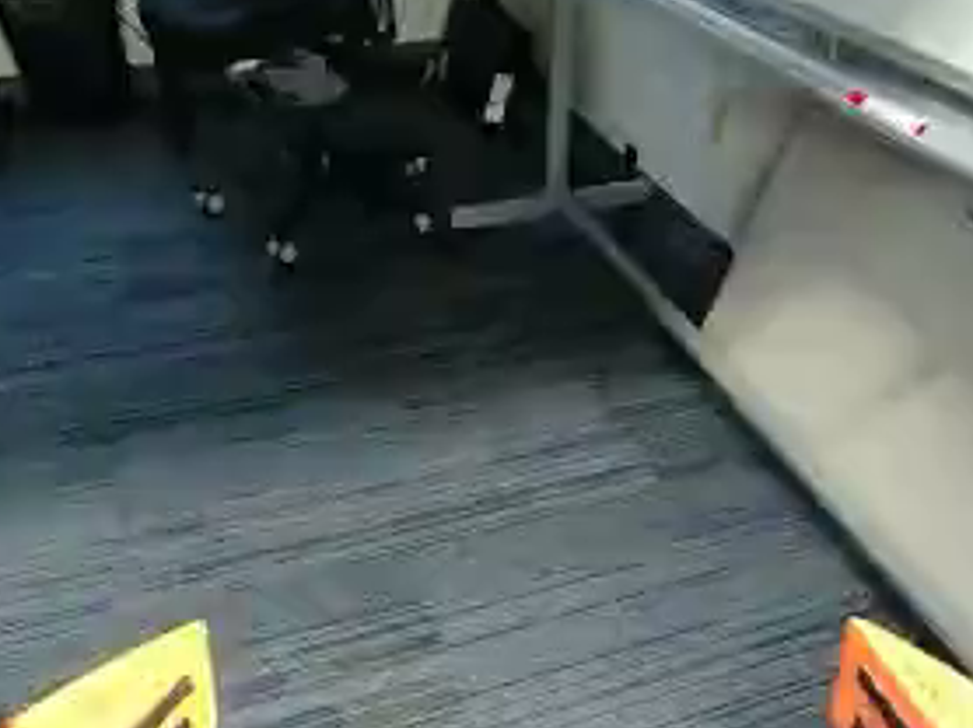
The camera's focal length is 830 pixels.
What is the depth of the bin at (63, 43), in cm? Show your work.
True size ≈ 31.9 cm
Opposite edges: (10, 51), (121, 35)
Size in pixels = sqrt((121 - 10)^2 + (51 - 35)^2) = 112 px
Distance = focal length * true size / size in pixels = 830 * 31.9 / 112 = 236.4 cm
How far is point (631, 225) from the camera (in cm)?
213.4
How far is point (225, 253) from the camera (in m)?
2.017
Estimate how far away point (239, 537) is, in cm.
133.5
